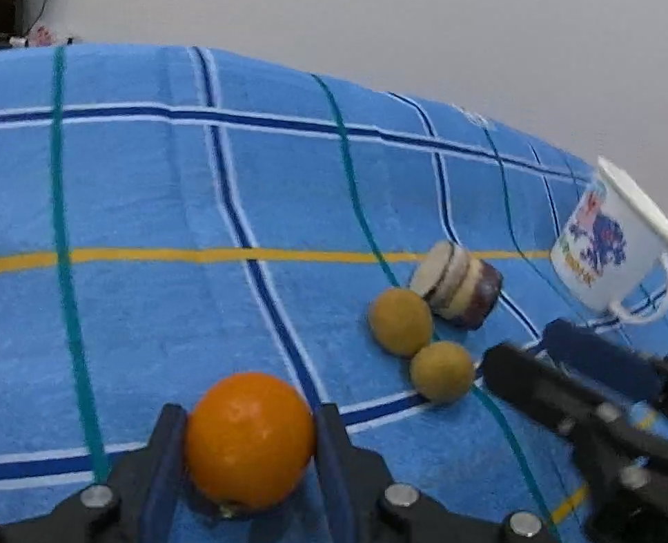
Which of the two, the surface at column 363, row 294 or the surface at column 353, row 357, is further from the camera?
The surface at column 363, row 294
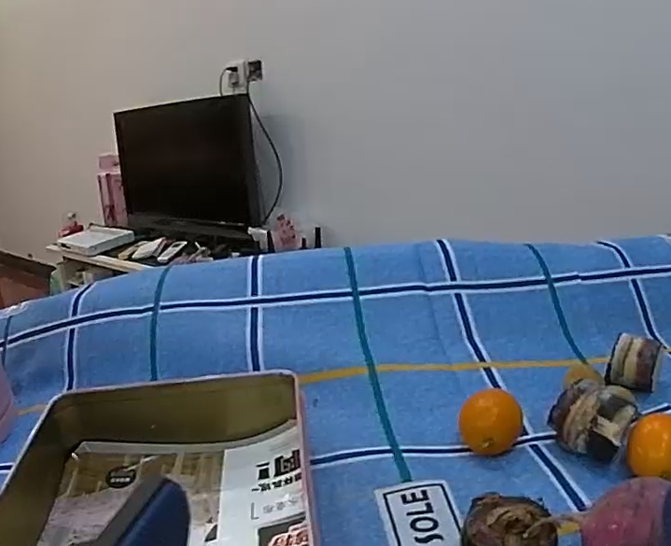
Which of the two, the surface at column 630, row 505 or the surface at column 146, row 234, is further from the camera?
The surface at column 146, row 234
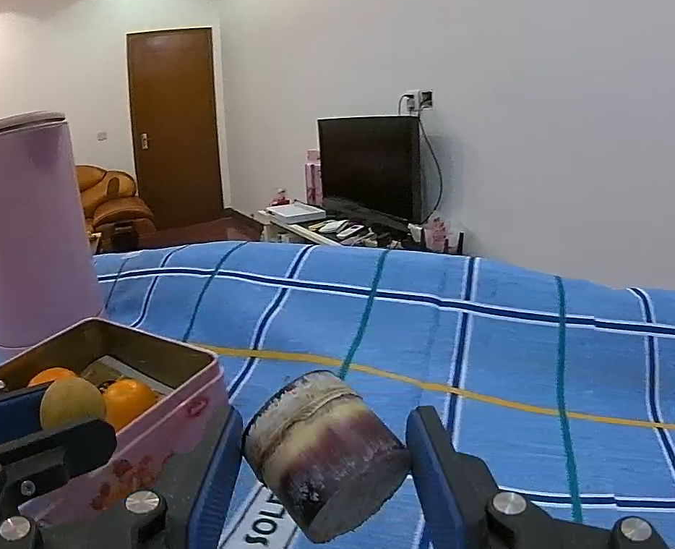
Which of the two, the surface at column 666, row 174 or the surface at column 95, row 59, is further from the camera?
The surface at column 95, row 59
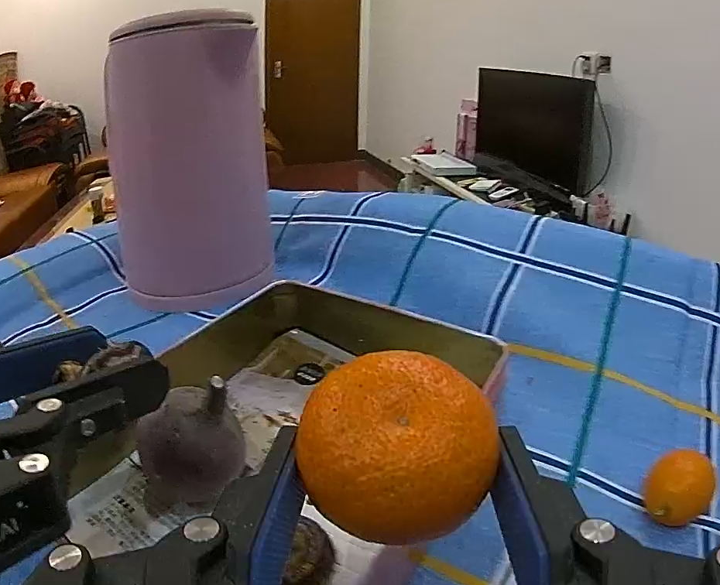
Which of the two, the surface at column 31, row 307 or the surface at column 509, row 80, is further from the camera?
The surface at column 509, row 80
